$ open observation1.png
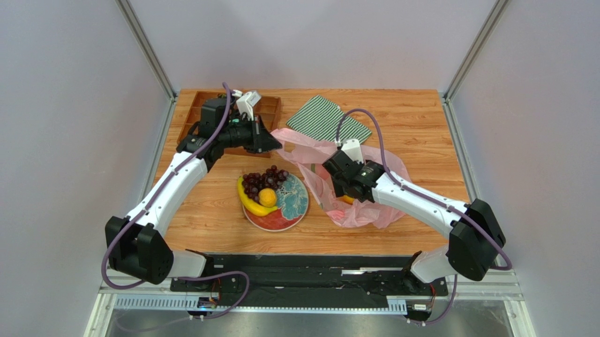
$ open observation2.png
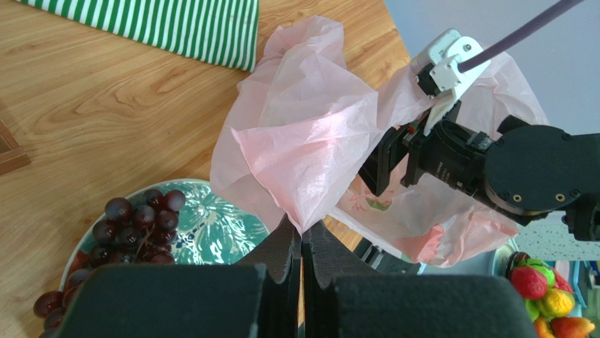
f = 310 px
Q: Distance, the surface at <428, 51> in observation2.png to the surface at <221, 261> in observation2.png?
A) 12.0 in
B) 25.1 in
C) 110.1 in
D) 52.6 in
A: A
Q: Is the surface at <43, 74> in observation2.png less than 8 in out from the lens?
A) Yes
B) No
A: B
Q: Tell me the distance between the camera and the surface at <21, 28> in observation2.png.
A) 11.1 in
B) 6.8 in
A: A
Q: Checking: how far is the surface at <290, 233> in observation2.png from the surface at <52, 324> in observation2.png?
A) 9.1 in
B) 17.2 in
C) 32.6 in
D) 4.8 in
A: A
